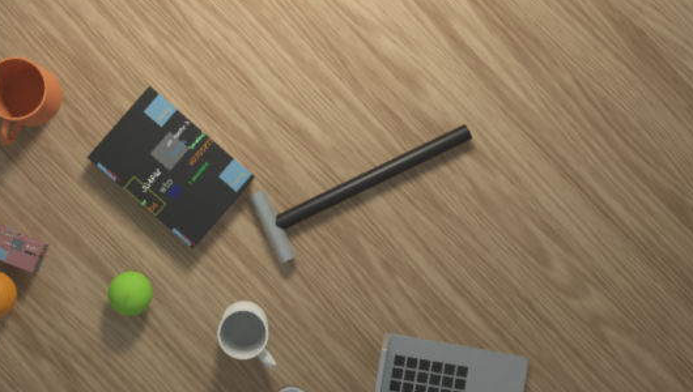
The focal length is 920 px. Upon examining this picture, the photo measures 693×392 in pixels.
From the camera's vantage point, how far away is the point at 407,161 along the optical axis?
54.23 inches

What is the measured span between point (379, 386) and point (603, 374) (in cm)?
41.9

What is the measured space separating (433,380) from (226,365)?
1.015ft

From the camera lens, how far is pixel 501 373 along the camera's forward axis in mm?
1400

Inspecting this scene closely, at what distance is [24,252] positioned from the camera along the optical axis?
4.297ft

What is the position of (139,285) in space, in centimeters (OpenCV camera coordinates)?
(-29.9, 13.0, 130.9)

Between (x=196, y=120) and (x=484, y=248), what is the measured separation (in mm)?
476

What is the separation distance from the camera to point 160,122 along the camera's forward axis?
1.335m

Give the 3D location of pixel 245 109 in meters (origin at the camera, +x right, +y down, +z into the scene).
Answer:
(-0.153, -0.132, 1.381)

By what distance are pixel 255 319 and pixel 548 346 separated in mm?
444

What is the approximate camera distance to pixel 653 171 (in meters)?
1.438

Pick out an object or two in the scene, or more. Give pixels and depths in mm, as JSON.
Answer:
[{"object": "mug", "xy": [245, 332], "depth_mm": 1372}, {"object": "hammer", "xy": [347, 190], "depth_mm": 1368}, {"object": "book", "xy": [170, 167], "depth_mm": 1335}]

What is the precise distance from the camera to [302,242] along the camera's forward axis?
4.549 feet

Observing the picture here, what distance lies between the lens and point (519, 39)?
142.2cm

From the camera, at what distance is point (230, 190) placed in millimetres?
1343
